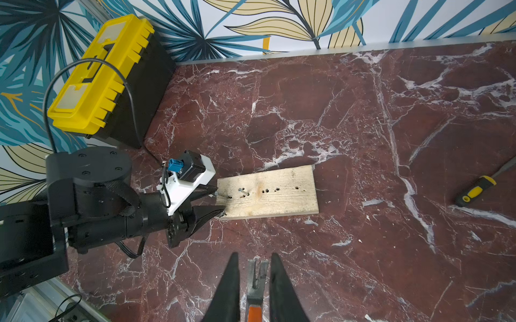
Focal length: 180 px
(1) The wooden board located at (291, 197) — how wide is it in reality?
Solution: In reality, the wooden board located at (291, 197) is 8.2 centimeters wide.
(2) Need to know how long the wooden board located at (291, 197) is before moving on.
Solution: The estimated length of the wooden board located at (291, 197) is 19.9 centimeters.
